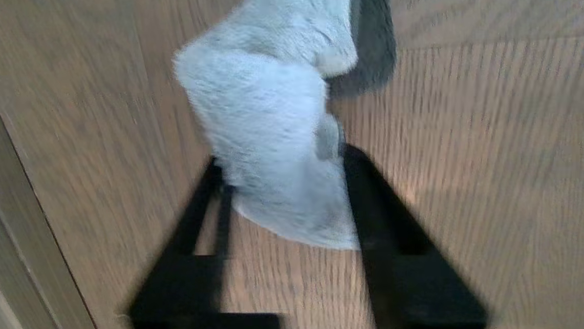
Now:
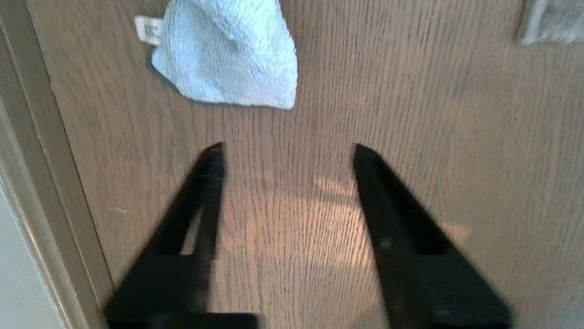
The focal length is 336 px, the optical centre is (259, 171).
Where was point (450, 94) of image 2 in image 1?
[527, 183]
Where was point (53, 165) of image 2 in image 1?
[41, 283]
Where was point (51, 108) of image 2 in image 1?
[36, 217]
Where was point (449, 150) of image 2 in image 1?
[527, 246]
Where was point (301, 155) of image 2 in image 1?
[335, 256]
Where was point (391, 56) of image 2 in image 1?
[448, 143]
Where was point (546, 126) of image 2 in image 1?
out of view
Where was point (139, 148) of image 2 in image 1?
[141, 253]
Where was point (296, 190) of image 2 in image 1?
[330, 294]
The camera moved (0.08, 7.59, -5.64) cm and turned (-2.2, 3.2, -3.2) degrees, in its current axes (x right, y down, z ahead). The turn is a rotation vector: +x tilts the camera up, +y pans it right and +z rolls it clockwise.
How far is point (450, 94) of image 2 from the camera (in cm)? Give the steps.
Same point in image 1: (527, 183)
Lens distortion: small
Without the rotation = (527, 183) rotated by (2.2, -3.2, 3.2) degrees = (497, 184)
Parallax in y = 184 − 94 = 90 px
Pixels from centre = 184 − 171 = 13 px
Depth = (focal length × move down − pixels from centre × move ahead) / parallax = (336 × 7.59 − 13 × (-5.64)) / 90 = (2550.24 − (-73.32)) / 90 = 2623.56 / 90 = 29.2 cm
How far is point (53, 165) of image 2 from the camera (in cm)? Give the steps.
Same point in image 1: (41, 283)
Lens distortion: small
Without the rotation = (41, 283) rotated by (2.2, -3.2, 3.2) degrees = (10, 260)
Parallax in y = 260 − 165 = 95 px
Pixels from centre = 260 − 171 = 89 px
Depth = (focal length × move down − pixels from centre × move ahead) / parallax = (336 × 7.59 − 89 × (-5.64)) / 95 = (2550.24 − (-501.96)) / 95 = 3052.2 / 95 = 32.1 cm
